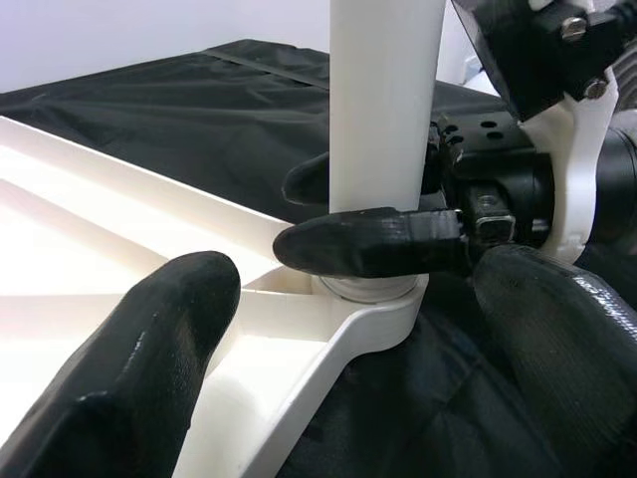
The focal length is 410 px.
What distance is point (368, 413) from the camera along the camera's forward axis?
0.144 metres

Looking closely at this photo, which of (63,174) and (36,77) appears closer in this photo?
(63,174)

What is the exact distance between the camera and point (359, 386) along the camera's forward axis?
152 mm

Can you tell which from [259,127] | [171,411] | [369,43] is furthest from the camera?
[259,127]

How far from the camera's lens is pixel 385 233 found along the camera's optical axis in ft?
0.413

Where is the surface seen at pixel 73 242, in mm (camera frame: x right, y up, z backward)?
(-131, -2, -213)

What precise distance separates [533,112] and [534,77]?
1.1 cm

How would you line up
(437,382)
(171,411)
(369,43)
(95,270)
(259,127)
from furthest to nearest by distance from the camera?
1. (259,127)
2. (95,270)
3. (437,382)
4. (369,43)
5. (171,411)

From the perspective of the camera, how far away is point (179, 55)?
0.558m

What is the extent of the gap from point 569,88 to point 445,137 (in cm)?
4.8

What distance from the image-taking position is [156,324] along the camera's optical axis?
0.063m

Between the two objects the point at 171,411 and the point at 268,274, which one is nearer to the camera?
the point at 171,411

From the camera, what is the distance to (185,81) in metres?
0.470

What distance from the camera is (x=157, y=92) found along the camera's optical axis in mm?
430

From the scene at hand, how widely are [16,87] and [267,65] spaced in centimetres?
27.8

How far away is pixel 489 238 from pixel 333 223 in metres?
0.049

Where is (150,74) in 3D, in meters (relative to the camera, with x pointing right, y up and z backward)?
(-0.201, 0.193, -0.474)

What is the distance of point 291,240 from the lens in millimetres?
145

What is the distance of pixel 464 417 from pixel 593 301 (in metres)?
0.092

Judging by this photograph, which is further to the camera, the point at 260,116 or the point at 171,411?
the point at 260,116

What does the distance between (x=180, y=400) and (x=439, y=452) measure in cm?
9.9

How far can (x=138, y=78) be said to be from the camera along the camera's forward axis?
45.9 cm

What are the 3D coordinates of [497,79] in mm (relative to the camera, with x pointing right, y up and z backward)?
(54, 49, -123)
